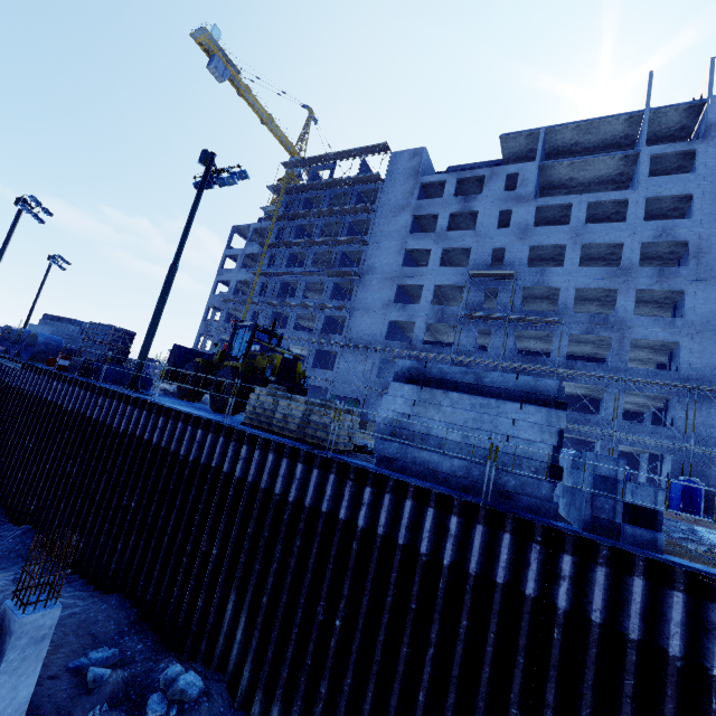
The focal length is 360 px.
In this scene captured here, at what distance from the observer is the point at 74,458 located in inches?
549

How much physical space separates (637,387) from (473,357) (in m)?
11.5

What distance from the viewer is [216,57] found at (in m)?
51.6

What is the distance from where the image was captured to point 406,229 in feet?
127

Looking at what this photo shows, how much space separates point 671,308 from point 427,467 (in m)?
33.6

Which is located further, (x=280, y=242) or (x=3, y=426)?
(x=280, y=242)

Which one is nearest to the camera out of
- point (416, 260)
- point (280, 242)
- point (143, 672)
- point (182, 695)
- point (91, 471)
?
point (182, 695)

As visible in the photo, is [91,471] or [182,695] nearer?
[182,695]

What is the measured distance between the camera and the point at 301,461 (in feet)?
30.3

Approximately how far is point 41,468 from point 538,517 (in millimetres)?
18354

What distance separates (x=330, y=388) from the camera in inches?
1484

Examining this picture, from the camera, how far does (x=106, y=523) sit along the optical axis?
39.5 ft

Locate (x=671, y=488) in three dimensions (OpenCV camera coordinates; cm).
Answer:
(1848, 767, 2108)

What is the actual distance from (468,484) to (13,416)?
21.1 meters

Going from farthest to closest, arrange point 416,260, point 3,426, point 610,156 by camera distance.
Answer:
1. point 416,260
2. point 610,156
3. point 3,426

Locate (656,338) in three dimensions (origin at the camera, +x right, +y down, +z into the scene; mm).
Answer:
(21796, -1431, 26172)

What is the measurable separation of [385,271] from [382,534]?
3335 cm

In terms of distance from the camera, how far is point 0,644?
5.71m

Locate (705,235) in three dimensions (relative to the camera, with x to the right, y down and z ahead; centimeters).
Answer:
(2567, -905, 2645)

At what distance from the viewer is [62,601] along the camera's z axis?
1055 cm

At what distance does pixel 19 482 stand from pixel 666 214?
47.3 m

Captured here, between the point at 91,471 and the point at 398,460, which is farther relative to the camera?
the point at 91,471

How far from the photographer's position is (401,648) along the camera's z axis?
7.11m
